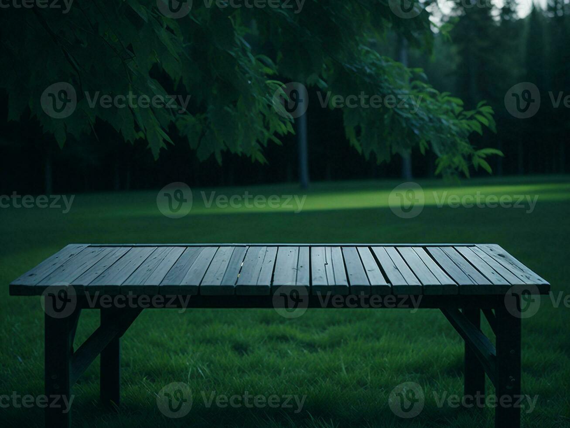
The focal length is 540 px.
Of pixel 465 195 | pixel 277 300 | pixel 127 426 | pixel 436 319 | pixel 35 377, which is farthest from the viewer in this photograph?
pixel 465 195

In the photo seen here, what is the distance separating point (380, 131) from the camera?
4.43 metres

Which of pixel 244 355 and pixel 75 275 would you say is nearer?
pixel 75 275

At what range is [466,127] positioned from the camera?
4859 mm

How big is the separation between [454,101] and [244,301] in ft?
11.1

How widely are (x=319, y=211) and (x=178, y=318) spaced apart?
11.4 m

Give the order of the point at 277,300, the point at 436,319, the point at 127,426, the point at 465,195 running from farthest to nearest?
the point at 465,195 > the point at 436,319 > the point at 127,426 > the point at 277,300

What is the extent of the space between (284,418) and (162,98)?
2.09 m

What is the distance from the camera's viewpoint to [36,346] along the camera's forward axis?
4.44 meters

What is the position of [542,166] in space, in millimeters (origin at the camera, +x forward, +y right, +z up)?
(51469, 24438, 4494)

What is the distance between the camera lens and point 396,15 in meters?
4.04

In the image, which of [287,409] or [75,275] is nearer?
[75,275]

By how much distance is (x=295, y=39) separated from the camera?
3.55 m

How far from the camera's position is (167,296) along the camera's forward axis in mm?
2484

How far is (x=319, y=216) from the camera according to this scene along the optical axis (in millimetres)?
14727

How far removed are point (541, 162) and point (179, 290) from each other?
55.0 m

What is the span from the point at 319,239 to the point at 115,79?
24.4 ft

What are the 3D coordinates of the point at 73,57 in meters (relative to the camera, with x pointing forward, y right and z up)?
(3.36, -1.31, 0.97)

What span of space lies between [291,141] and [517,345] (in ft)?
145

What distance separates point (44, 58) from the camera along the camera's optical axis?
306 cm

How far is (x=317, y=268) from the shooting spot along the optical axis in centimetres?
268

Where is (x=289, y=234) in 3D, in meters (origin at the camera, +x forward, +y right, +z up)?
(11.07, 0.09, -0.42)

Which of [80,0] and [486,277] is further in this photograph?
[80,0]
